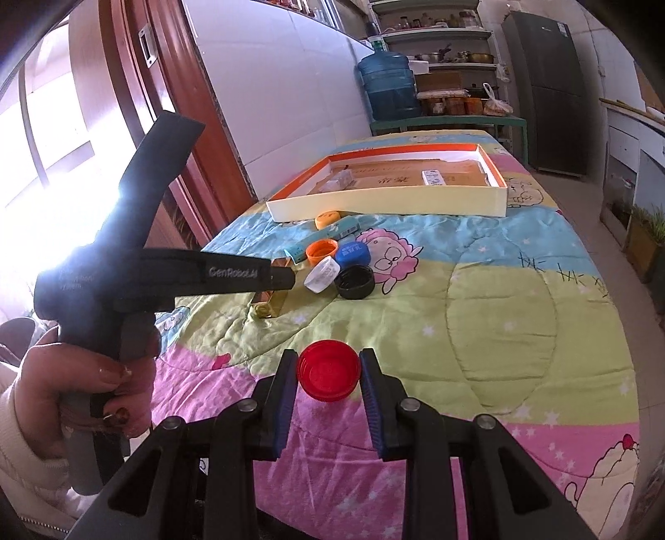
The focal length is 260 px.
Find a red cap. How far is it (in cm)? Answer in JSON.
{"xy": [328, 369], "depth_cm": 11.9}
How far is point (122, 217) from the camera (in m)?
0.077
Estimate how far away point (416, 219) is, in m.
0.247
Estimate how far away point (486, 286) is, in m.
0.159
